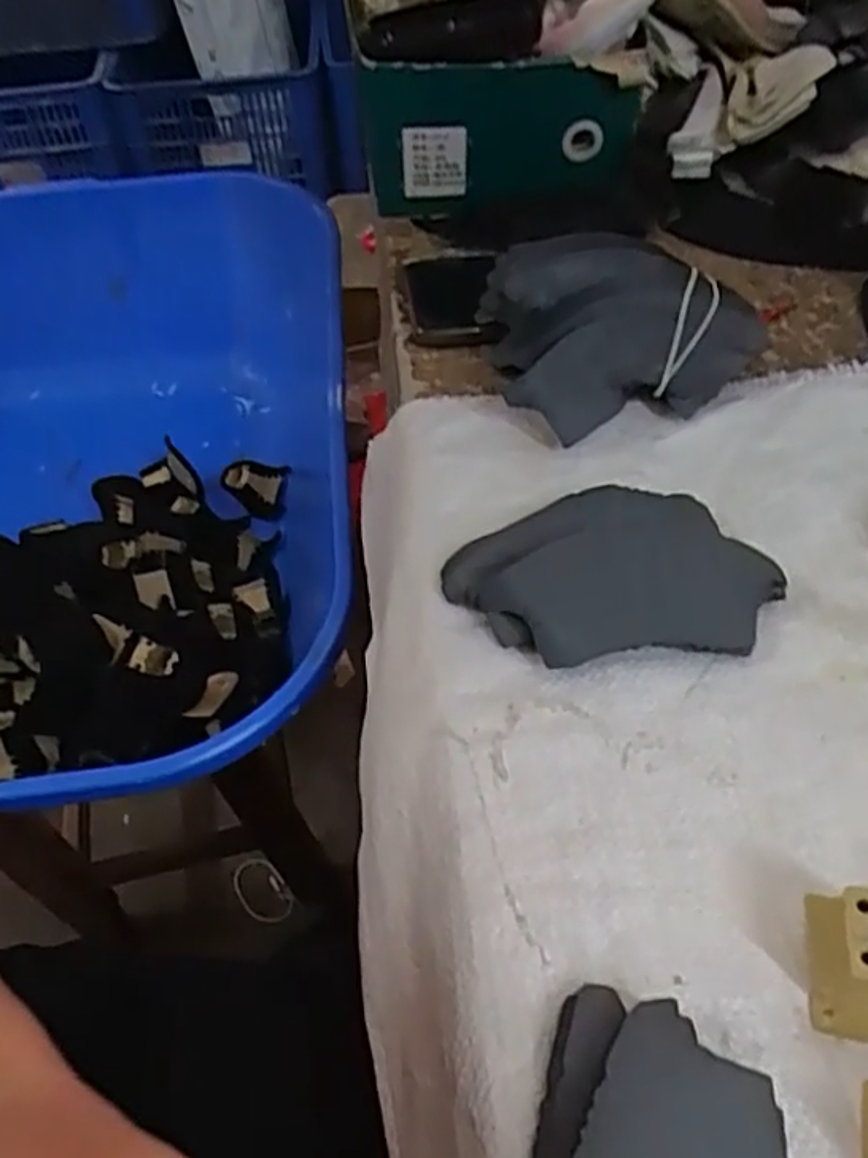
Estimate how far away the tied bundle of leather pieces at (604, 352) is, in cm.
46.0
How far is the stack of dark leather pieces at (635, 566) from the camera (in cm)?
38.7
